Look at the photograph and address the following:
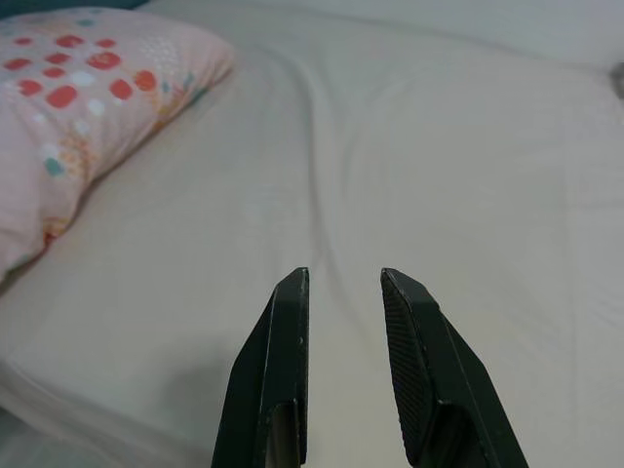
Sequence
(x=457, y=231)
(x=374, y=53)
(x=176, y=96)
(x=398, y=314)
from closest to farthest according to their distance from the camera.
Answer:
(x=398, y=314) < (x=457, y=231) < (x=176, y=96) < (x=374, y=53)

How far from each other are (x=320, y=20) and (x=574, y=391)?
2.614ft

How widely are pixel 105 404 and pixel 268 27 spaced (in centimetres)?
75.1

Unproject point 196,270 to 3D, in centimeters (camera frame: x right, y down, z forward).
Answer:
(-12.3, 4.4, 43.7)

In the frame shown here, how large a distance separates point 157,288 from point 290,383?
391 millimetres

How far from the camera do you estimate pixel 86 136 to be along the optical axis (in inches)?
19.40

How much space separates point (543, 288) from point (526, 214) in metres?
0.115

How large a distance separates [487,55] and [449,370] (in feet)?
2.965

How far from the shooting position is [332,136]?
587 millimetres

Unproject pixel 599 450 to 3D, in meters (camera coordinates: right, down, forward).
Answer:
(0.246, 0.186, 0.332)

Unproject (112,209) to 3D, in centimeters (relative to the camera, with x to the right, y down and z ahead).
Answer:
(-24.7, -2.7, 50.2)

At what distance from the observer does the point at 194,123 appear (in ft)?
2.011

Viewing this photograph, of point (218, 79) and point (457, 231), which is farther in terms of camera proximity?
point (218, 79)

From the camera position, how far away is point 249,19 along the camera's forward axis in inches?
33.39

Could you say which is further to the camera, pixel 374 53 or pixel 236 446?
pixel 374 53

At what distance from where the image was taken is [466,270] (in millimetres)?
441

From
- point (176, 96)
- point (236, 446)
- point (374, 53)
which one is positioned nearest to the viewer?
point (236, 446)

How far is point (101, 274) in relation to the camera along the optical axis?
0.441 metres

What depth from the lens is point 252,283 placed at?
425 mm

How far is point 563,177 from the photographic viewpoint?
0.555m

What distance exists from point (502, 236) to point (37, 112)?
0.571 metres

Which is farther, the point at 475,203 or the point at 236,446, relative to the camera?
the point at 475,203

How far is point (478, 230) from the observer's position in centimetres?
48.1
